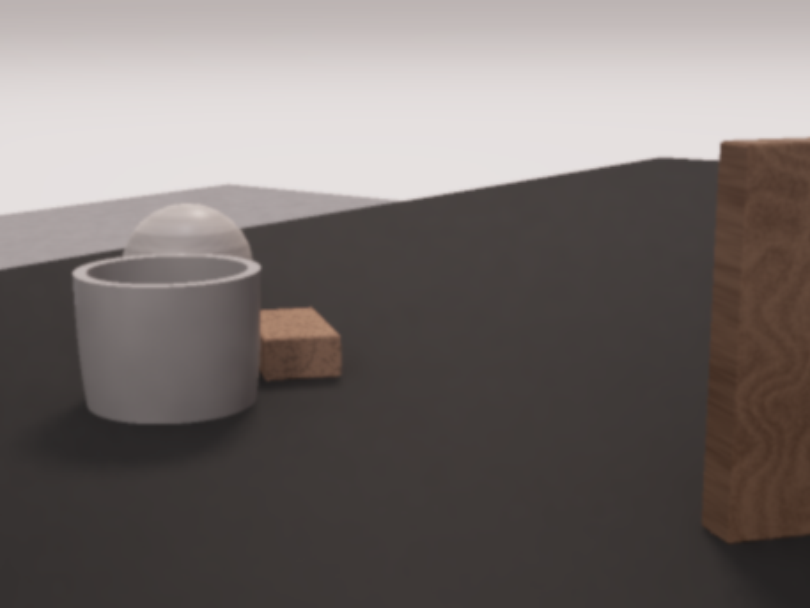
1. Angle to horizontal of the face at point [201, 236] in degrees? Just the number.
51
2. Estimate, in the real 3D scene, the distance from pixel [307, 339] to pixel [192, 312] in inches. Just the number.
2.9
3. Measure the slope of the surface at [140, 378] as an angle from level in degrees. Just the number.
86
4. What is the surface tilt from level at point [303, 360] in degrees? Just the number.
90
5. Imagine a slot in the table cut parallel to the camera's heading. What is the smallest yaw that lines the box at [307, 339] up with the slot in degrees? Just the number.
15
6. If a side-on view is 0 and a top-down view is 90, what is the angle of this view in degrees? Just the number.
12
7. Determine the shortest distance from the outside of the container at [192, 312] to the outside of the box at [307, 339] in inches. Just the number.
0.3
